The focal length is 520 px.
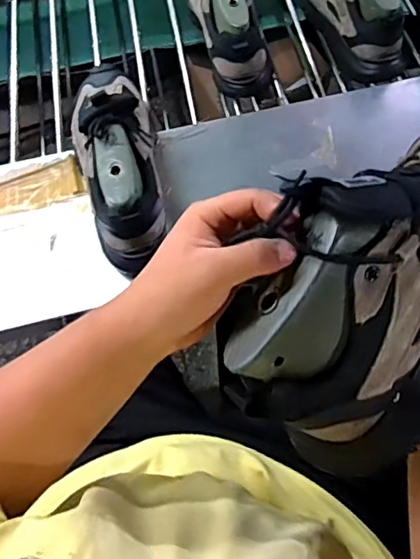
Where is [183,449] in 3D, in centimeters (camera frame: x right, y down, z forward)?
(-2.3, 15.5, 55.3)

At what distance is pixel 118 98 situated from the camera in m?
0.57

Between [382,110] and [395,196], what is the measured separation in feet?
1.60

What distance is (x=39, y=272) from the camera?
2.276 ft

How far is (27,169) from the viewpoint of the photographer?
73.8cm

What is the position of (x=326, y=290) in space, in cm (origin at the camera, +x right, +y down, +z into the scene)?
(7.1, 0.4, 32.2)

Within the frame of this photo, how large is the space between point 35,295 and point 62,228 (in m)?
0.09

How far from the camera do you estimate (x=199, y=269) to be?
0.31m

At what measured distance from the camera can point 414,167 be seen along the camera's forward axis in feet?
1.14

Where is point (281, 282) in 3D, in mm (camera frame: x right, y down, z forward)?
(44, -1, 321)

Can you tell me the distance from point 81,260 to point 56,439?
34.0cm

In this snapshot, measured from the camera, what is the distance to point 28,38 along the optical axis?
1.21 m

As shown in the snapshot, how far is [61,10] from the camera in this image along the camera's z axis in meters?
1.24

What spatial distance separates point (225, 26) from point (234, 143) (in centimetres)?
16.9

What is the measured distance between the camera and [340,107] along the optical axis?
0.72m

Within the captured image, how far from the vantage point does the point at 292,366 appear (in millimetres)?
331
